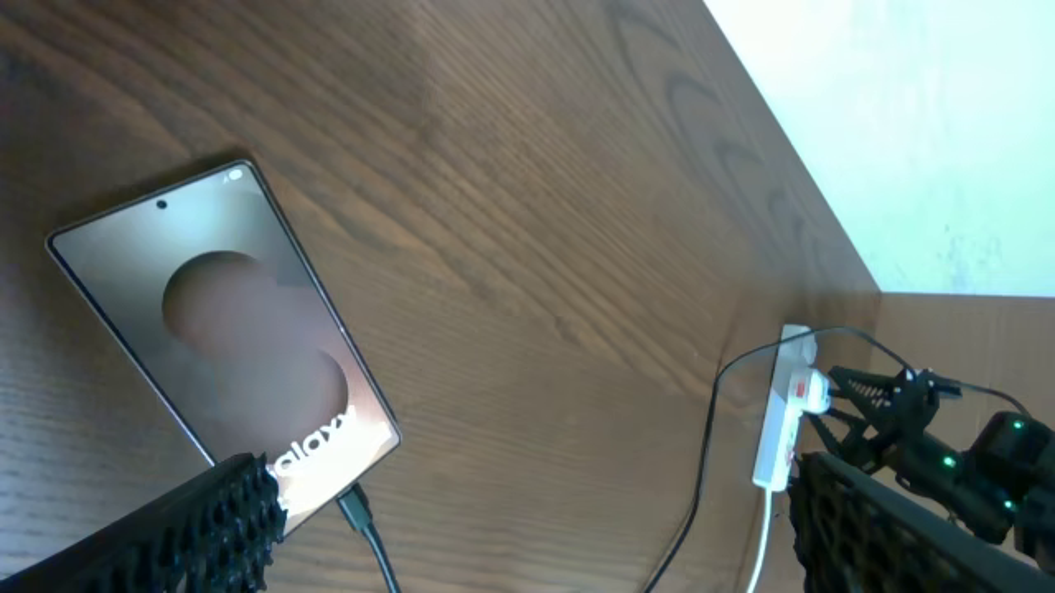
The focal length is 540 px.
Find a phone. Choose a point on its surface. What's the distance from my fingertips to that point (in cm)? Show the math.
Where the fingertips would meet: at (526, 487), depth ~ 9.5 cm
Phone: at (185, 264), depth ~ 21.4 cm
Ahead = object depth - fingertip depth = 21.4 - 9.5 = 11.9 cm
Right of the fingertips ~ -13.9 cm
Down from the fingertips ~ -4.7 cm
Straight-line distance = sqrt(ahead**2 + right**2 + down**2) = sqrt(11.9**2 + (-13.9)**2 + (-4.7)**2) = 18.9 cm
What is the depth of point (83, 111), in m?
0.196
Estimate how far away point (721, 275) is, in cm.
56.0
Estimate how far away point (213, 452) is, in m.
0.230
